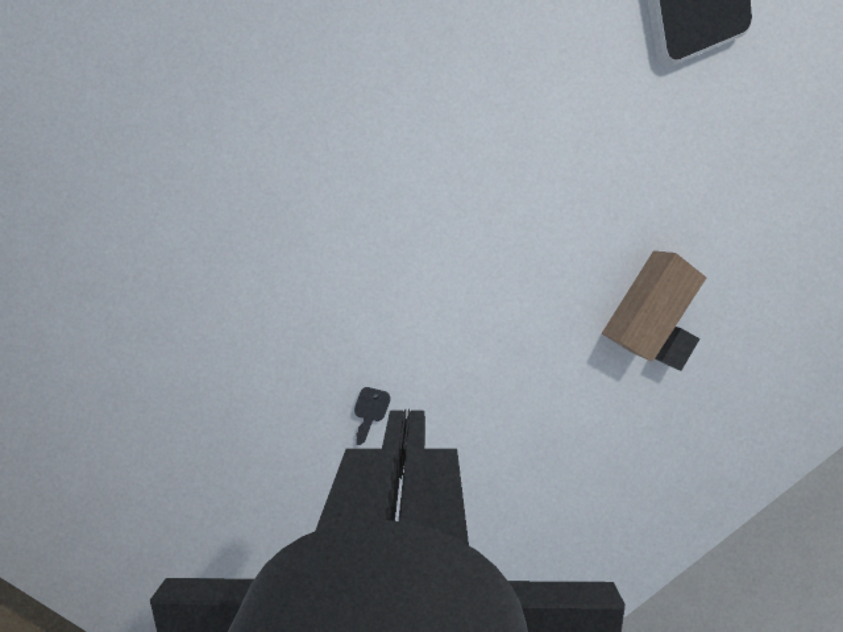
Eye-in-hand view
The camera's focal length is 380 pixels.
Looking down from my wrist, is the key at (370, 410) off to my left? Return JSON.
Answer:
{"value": true}
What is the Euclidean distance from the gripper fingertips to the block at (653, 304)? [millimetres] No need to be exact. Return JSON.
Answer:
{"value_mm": 220}
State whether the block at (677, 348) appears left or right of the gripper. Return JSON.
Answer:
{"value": "right"}
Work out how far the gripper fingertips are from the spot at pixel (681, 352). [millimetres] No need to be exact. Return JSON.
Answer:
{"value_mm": 260}
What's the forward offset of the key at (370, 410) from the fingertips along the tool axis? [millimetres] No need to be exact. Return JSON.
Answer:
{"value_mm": 96}
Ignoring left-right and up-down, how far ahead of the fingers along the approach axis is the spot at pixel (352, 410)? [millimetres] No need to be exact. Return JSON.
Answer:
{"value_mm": 97}
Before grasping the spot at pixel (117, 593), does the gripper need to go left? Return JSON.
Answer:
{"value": true}
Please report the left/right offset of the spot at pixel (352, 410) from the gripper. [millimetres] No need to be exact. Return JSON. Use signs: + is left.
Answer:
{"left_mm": 44}
